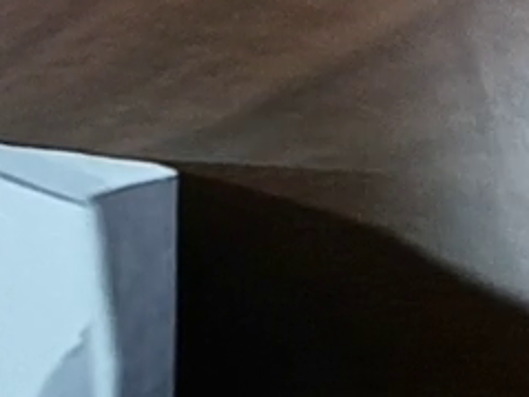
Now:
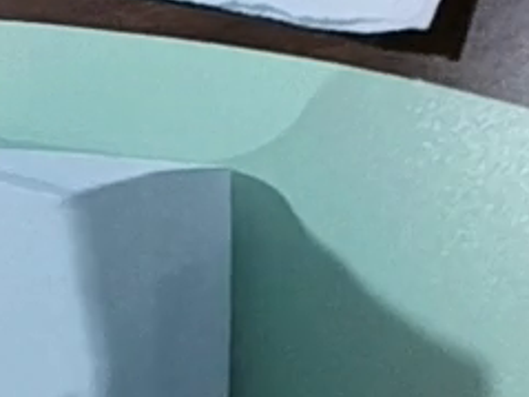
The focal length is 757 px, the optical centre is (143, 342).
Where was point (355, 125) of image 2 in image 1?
out of view
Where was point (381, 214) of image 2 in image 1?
out of view
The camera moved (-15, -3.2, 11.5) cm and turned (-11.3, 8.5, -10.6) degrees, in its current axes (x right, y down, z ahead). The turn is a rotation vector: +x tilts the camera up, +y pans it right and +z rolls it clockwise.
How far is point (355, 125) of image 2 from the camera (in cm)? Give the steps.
Same point in image 1: out of view, so can't triangulate
Depth ≈ 8.9 cm
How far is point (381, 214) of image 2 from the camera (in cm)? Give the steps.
Same point in image 1: out of view, so can't triangulate
Depth ≈ 8.7 cm
